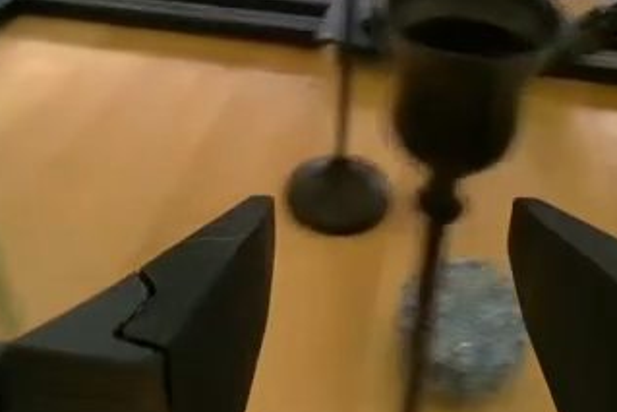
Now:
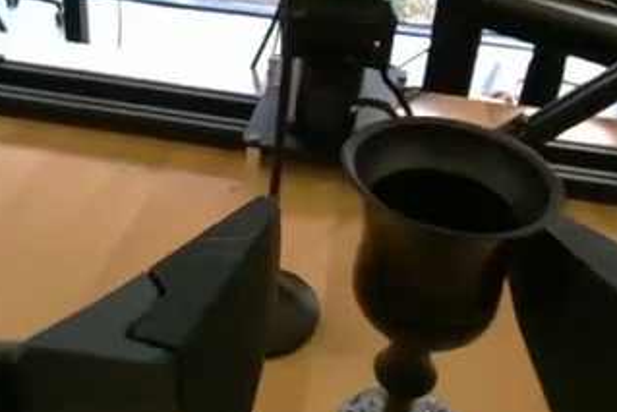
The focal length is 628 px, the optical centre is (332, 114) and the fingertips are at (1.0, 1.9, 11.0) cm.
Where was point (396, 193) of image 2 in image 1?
[425, 40]
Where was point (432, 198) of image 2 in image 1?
[459, 39]
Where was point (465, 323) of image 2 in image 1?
[485, 150]
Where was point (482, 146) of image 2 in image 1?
out of view
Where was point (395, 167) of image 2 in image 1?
[427, 15]
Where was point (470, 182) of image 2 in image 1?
[494, 28]
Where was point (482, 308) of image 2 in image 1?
[501, 135]
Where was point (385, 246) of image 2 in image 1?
[417, 83]
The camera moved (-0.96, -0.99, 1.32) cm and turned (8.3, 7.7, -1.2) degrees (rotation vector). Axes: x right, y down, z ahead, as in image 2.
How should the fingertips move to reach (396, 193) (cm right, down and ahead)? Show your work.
Same point in image 1: (425, 40)
Lens distortion: small
Corrected for the turn = (425, 40) rotated by (-8.3, -7.7, 1.2) degrees = (340, 133)
Parallax in y = 133 - 193 = -60 px
Pixels from centre = 133 - 114 = 19 px
Depth = (focal length * move down - pixels from centre * move ahead) / parallax = (628 * (-0.99) - 19 * 1.32) / (-60) = (-621.72 - 25.08) / (-60) = -646.8 / (-60) = 10.8 cm
Right of the camera = (x - centre x) * depth / focal length = (396 - 332) * 10.8 / 628 = 1.1 cm
Down from the camera = (y - centre y) * depth / focal length = (193 - 114) * 10.8 / 628 = 1.4 cm
From the fingertips = (right, down, depth) - fingertips = (1.1, 1.4, 10.8) - (1.0, 1.9, 11.0) = (0.1, -0.5, -0.2) cm
Between the fingers? yes
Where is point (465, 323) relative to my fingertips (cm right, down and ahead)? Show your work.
Same point in image 1: (485, 150)
Lens distortion: small
Corrected for the turn = (485, 150) rotated by (-8.3, -7.7, 1.2) degrees = (398, 243)
Parallax in y = 243 - 323 = -80 px
Pixels from centre = 243 - 114 = 129 px
Depth = (focal length * move down - pixels from centre * move ahead) / parallax = (628 * (-0.99) - 129 * 1.32) / (-80) = (-621.72 - 170.28) / (-80) = -792 / (-80) = 9.9 cm
Right of the camera = (x - centre x) * depth / focal length = (465 - 332) * 9.9 / 628 = 2.1 cm
Down from the camera = (y - centre y) * depth / focal length = (323 - 114) * 9.9 / 628 = 3.3 cm
From the fingertips = (right, down, depth) - fingertips = (2.1, 3.3, 9.9) - (1.0, 1.9, 11.0) = (1.1, 1.4, -1.1) cm
Between the fingers? yes
